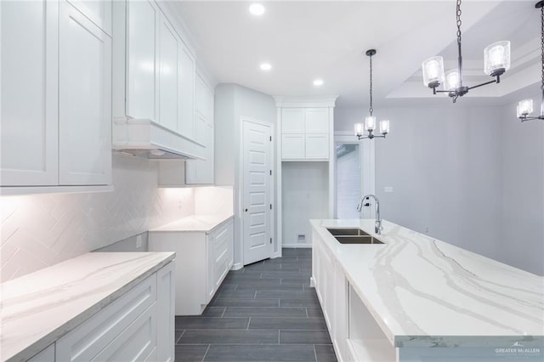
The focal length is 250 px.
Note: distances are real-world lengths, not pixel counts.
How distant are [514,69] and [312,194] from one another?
387cm

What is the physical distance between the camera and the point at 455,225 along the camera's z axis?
16.8ft

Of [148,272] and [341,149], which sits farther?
[341,149]

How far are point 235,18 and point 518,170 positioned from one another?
19.0 feet

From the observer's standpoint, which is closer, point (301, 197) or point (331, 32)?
point (331, 32)

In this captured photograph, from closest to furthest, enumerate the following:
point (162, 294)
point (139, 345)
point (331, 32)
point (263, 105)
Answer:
point (139, 345) → point (162, 294) → point (331, 32) → point (263, 105)

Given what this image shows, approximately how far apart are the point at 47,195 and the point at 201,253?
1.47 metres

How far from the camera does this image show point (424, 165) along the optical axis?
5141 mm

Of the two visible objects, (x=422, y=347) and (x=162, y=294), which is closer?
(x=422, y=347)

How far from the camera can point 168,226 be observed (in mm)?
2824

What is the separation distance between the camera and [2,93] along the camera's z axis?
92cm

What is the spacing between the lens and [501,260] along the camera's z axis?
4.95 m

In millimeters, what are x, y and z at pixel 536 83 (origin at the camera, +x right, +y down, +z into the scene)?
(4064, -1494, 3791)

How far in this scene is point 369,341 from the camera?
143cm

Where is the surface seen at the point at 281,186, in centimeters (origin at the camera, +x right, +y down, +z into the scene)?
(20, 11, 504)

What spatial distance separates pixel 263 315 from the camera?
256 cm

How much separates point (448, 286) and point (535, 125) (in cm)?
524

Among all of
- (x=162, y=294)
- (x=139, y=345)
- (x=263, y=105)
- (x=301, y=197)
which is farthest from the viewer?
(x=301, y=197)

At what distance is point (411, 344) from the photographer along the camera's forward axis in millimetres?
807

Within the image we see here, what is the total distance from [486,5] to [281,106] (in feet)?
9.72

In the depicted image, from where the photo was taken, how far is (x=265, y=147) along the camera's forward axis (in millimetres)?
4367

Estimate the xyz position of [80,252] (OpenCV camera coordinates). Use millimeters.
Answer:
(-1297, 486, 1671)

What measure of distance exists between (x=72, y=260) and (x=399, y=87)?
528 centimetres
